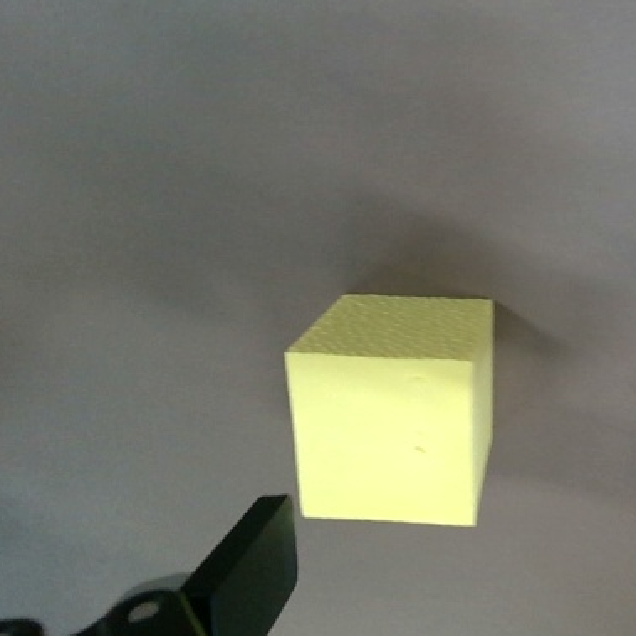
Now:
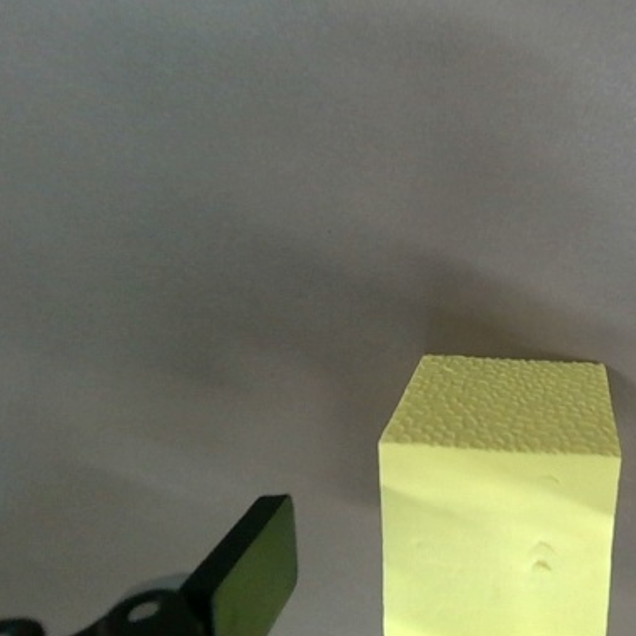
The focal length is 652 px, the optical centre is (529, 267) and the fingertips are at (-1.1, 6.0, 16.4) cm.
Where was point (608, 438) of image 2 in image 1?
[468, 349]
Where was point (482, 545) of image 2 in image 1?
[370, 433]
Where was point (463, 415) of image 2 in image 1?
[359, 334]
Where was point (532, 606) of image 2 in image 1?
[413, 483]
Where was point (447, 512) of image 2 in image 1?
[341, 407]
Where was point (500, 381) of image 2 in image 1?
[400, 312]
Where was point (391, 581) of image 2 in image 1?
[303, 464]
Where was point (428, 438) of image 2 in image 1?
[325, 350]
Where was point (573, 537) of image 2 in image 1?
[439, 426]
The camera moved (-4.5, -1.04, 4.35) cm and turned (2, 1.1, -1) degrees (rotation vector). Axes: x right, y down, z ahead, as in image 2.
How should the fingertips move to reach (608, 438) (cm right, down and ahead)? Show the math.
In image 1: (468, 349)
Lens distortion: small
Without the rotation = (468, 349) rotated by (-2, -1.1, 1) degrees = (453, 371)
Shift in x = 453 - 608 = -155 px
Pixels from centre = 453 - 529 = -76 px
Depth = (focal length * move right - pixels from centre * move ahead) / shift = (652 * (-4.5) - (-76) * 4.35) / (-155) = (-2934 - (-330.6)) / (-155) = -2603.4 / (-155) = 16.8 cm
Right of the camera = (x - centre x) * depth / focal length = (608 - 529) * 16.8 / 652 = 2.0 cm
Down from the camera = (y - centre y) * depth / focal length = (438 - 267) * 16.8 / 652 = 4.4 cm
From the fingertips = (right, down, depth) - fingertips = (2.0, 4.4, 16.8) - (-1.1, 6.0, 16.4) = (3.1, -1.6, 0.4) cm
Between the fingers? maybe
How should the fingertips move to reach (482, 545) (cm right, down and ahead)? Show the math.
In image 1: (370, 433)
Lens distortion: small
Without the rotation = (370, 433) rotated by (-2, -1.1, 1) degrees = (352, 455)
Shift in x = 352 - 482 = -130 px
Pixels from centre = 352 - 529 = -177 px
Depth = (focal length * move right - pixels from centre * move ahead) / shift = (652 * (-4.5) - (-177) * 4.35) / (-130) = (-2934 - (-769.95)) / (-130) = -2164.05 / (-130) = 16.6 cm
Right of the camera = (x - centre x) * depth / focal length = (482 - 529) * 16.6 / 652 = -1.2 cm
Down from the camera = (y - centre y) * depth / focal length = (545 - 267) * 16.6 / 652 = 7.1 cm
From the fingertips = (right, down, depth) - fingertips = (-1.2, 7.1, 16.6) - (-1.1, 6.0, 16.4) = (-0.1, 1.1, 0.2) cm
Between the fingers? maybe
